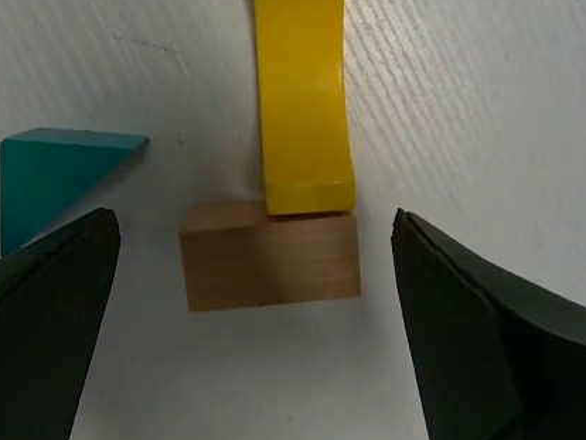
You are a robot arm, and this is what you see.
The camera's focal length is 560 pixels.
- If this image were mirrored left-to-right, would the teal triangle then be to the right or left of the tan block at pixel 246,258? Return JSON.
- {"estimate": "right"}
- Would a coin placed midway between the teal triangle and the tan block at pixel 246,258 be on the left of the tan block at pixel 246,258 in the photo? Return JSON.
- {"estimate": "yes"}
